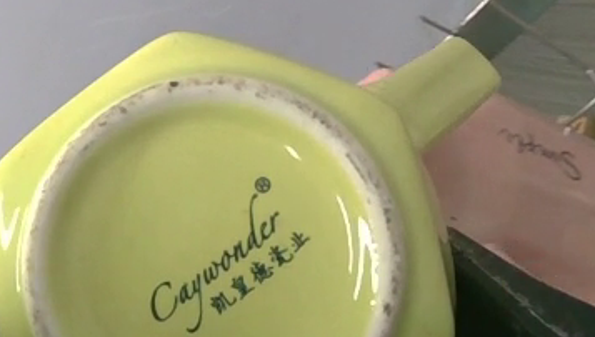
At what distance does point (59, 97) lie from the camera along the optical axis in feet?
2.416

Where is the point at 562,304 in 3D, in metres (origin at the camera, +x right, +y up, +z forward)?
(0.036, -0.018, 0.102)

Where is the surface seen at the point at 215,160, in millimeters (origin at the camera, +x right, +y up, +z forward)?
(-11, 1, 93)

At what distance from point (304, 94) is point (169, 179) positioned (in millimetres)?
21

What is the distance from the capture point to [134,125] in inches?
3.60

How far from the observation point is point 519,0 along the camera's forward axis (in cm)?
32.3

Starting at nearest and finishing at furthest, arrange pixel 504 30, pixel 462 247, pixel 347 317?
pixel 347 317 → pixel 462 247 → pixel 504 30

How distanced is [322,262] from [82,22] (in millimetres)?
697

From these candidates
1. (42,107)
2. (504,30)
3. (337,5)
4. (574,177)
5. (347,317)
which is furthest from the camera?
(337,5)

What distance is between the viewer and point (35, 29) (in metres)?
0.709

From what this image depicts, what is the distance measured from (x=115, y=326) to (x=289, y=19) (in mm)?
790

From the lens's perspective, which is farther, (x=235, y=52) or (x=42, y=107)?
(x=42, y=107)

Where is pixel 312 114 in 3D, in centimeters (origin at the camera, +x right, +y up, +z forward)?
(0.2, 0.7, 9.4)

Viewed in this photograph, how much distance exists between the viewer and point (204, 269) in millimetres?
92

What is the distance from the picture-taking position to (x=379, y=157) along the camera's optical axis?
9.9cm

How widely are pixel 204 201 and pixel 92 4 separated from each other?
2.274 ft

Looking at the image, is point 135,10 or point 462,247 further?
point 135,10

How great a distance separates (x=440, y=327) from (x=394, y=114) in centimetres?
3.0

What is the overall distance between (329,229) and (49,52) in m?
0.692

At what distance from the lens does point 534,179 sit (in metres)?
0.214

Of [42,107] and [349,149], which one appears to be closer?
[349,149]

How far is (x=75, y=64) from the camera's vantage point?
2.422ft

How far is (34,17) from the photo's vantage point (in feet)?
2.317
